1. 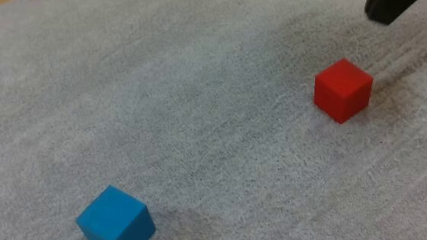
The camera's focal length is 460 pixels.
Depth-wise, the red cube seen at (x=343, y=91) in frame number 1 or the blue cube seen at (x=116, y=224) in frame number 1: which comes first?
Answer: blue cube
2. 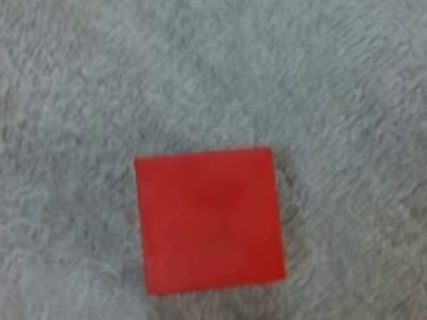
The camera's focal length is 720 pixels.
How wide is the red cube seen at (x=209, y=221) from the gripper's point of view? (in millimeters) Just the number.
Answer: 37
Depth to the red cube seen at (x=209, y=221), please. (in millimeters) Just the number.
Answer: 192
